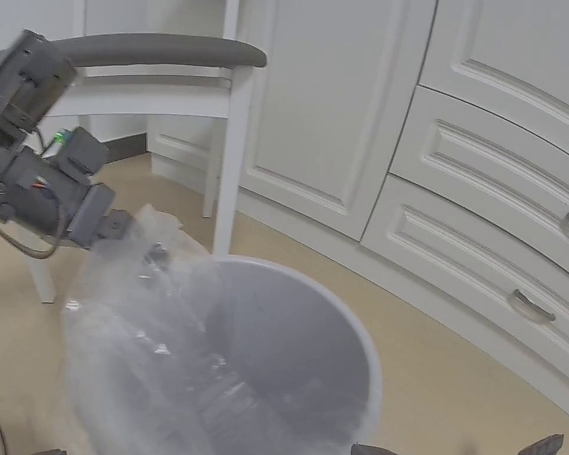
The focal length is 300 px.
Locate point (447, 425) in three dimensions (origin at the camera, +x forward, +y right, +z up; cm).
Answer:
(45.5, 30.9, -32.3)

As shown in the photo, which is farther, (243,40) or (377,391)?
(243,40)

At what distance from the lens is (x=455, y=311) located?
0.668 m

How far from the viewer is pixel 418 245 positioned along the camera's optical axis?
0.678 metres

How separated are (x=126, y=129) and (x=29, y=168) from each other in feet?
3.731

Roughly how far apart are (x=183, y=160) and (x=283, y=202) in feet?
1.251

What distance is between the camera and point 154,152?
40.87 inches

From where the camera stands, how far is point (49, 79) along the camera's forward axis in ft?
0.580

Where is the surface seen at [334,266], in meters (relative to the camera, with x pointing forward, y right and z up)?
(0.796, 0.129, -0.096)

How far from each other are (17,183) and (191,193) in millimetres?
835

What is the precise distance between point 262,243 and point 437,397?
53.8cm

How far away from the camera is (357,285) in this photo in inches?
29.53

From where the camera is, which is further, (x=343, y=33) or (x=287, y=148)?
(x=287, y=148)

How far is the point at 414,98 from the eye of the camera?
588 millimetres

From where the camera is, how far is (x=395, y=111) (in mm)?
619

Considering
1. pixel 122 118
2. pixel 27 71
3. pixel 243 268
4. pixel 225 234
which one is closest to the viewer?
pixel 27 71

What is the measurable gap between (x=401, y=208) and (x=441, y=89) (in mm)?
249

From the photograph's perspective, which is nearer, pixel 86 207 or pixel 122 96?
pixel 86 207

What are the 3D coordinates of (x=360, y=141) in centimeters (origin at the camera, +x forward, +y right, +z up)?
(67.6, 16.5, 18.5)

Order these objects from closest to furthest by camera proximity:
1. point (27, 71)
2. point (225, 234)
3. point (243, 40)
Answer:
1. point (27, 71)
2. point (225, 234)
3. point (243, 40)

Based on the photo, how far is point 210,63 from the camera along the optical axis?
13.66 inches

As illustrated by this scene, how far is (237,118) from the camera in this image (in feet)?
1.319

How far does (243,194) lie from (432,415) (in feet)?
2.375
